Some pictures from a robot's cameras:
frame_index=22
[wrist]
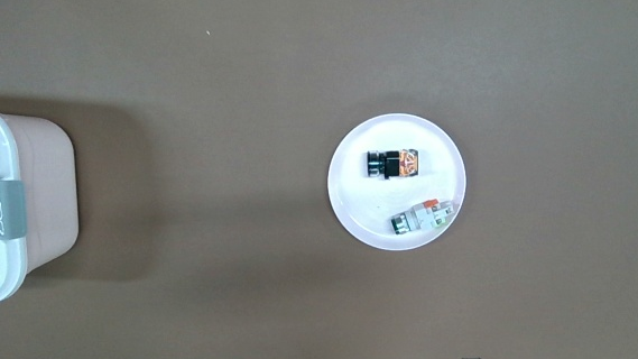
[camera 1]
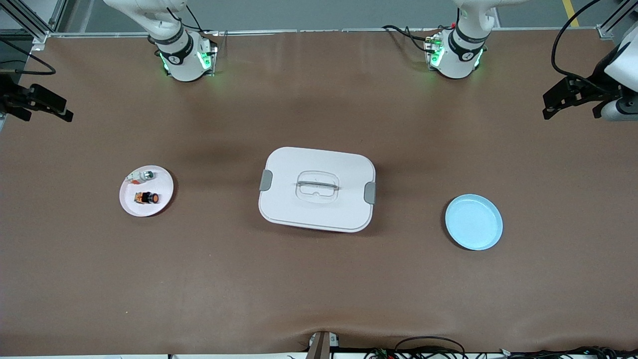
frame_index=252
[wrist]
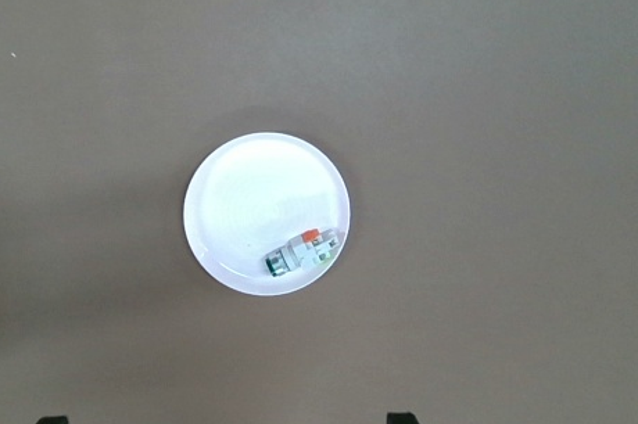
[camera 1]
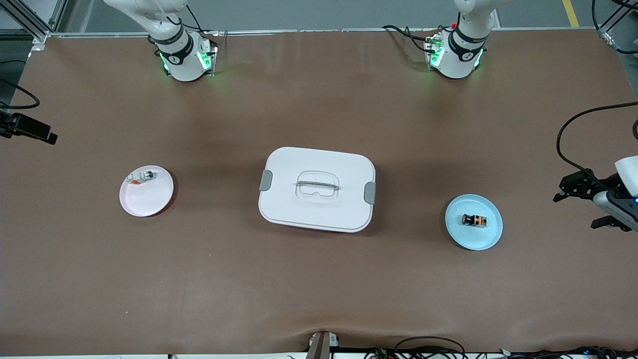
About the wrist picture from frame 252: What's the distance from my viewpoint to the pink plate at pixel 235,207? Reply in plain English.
The scene depth at the pink plate at pixel 235,207 is 0.603 meters.
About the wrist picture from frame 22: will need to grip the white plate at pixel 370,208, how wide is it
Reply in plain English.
The real width of the white plate at pixel 370,208 is roughly 0.185 meters.
